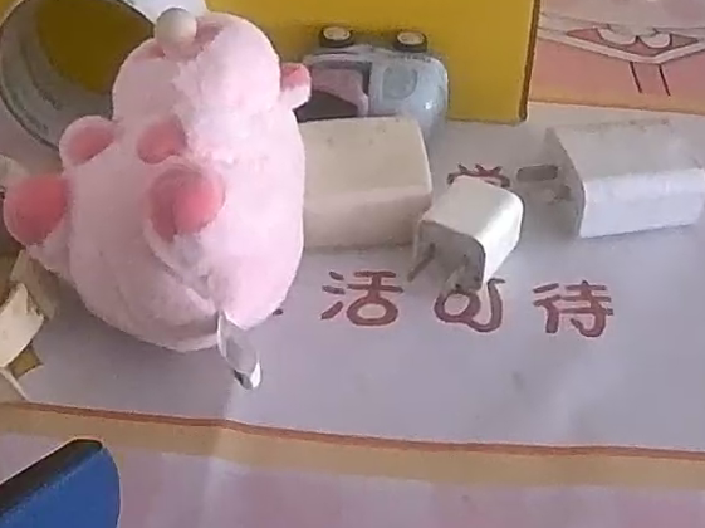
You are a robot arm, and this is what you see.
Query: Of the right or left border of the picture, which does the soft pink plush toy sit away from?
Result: right
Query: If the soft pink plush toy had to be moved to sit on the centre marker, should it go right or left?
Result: right
